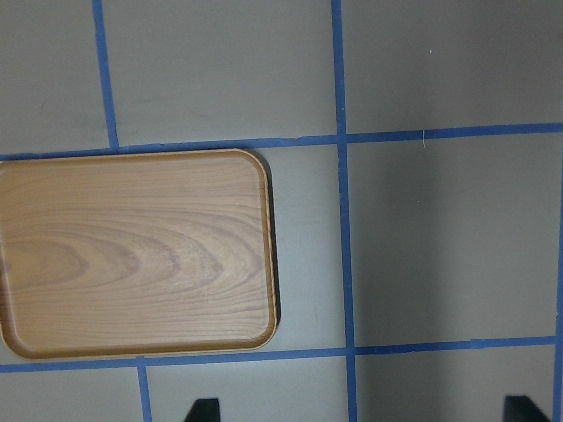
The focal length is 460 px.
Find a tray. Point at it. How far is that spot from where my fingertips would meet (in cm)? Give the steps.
Where the fingertips would meet: pixel (358, 407), depth ≈ 16.0 cm
Tray: pixel (134, 254), depth ≈ 51.3 cm
Ahead = object depth - fingertip depth = 51.3 - 16.0 = 35.3 cm
Right of the fingertips ≈ -22.3 cm
Down from the fingertips ≈ -4.1 cm
Straight-line distance = sqrt(ahead^2 + right^2 + down^2) = sqrt(35.3^2 + (-22.3)^2 + (-4.1)^2) = 42.0 cm
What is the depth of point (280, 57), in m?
0.480
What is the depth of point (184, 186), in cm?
50.1
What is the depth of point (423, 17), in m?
0.474
